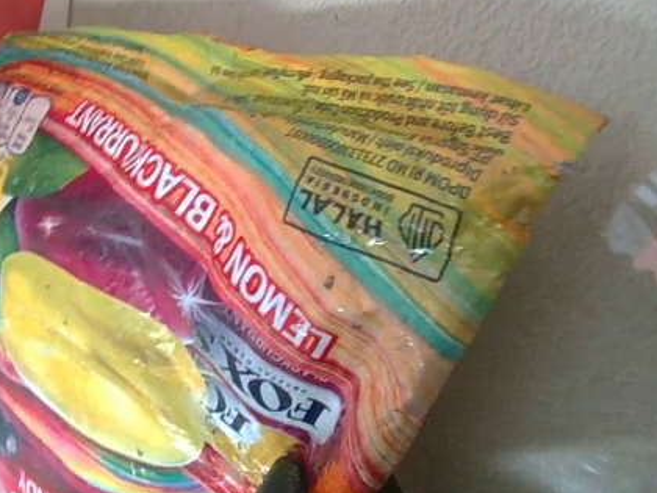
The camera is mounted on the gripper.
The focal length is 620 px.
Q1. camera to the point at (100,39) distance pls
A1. Approximately 11.3 centimeters.

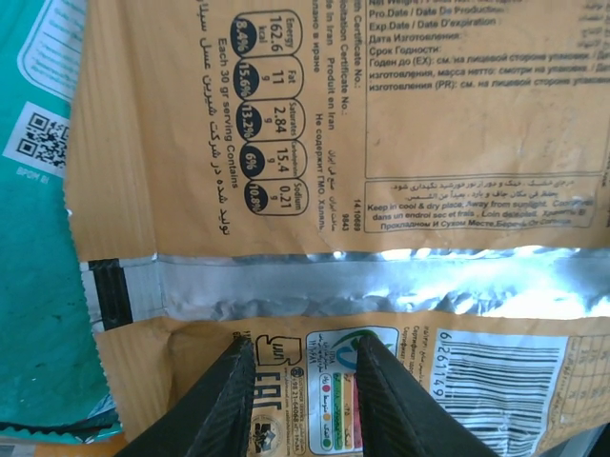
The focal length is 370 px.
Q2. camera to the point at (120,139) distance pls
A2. Approximately 7.4 centimeters.

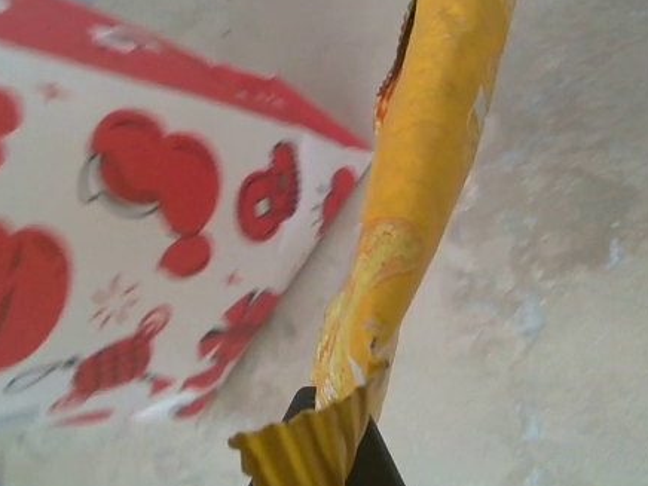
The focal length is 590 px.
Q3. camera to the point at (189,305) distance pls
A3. Approximately 26.0 centimeters.

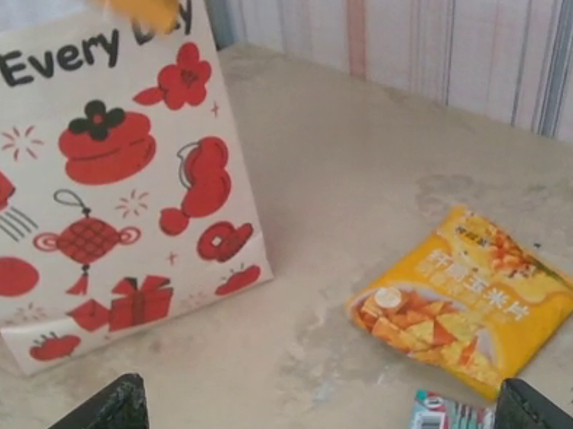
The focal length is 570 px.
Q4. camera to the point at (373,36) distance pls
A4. Approximately 72.5 centimeters.

